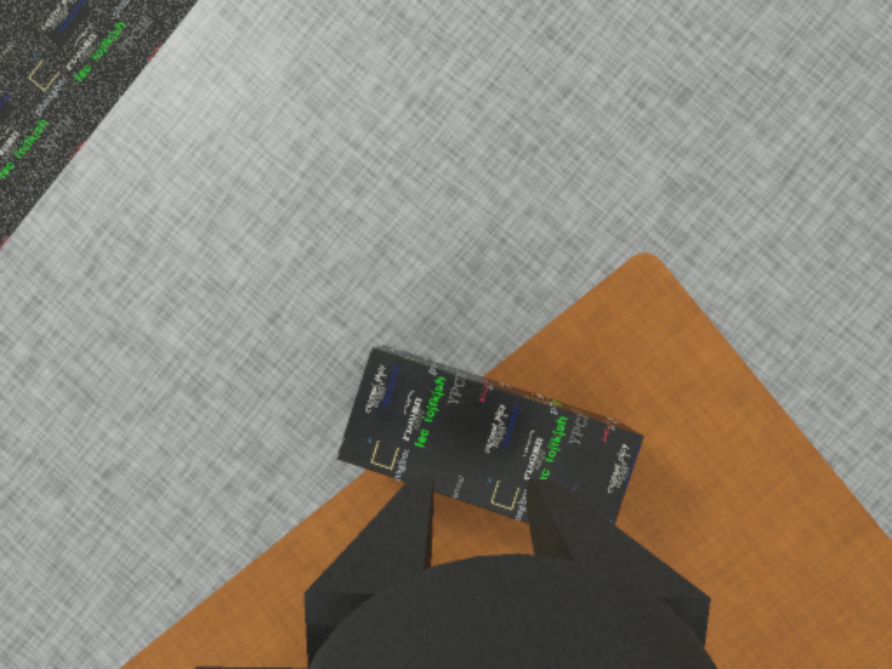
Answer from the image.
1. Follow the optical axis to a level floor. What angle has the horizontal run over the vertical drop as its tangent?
2 deg.
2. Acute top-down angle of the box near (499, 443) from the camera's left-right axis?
18 deg.
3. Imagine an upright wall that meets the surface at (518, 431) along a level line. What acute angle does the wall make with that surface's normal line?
0 deg.
